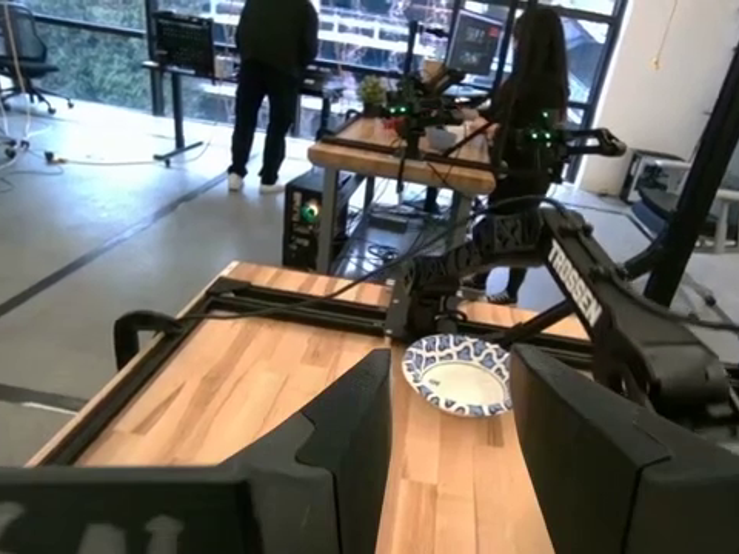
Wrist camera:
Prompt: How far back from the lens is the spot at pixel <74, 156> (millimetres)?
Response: The camera is 4311 millimetres from the spot at pixel <74, 156>.

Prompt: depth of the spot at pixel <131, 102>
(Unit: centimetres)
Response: It's roughly 506.2 centimetres from the lens.

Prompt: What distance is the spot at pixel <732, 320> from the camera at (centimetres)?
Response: It's roughly 289.6 centimetres from the lens.

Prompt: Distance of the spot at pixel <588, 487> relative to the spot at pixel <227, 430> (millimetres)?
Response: It comes to 623 millimetres.

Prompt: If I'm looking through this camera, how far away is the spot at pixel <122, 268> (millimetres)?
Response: About 2749 millimetres.

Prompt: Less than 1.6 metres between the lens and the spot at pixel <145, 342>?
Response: Yes.

